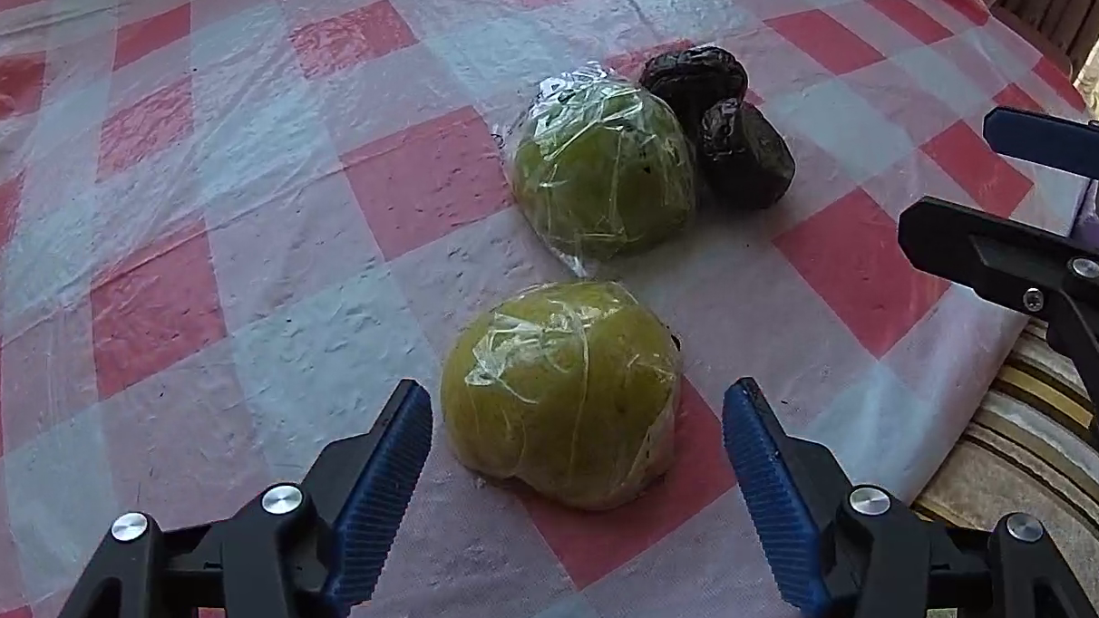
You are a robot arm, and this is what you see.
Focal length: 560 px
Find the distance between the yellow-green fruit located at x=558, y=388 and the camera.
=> 12.0 cm
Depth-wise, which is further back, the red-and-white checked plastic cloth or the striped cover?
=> the red-and-white checked plastic cloth
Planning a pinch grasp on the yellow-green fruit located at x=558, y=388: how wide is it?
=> 5.7 cm
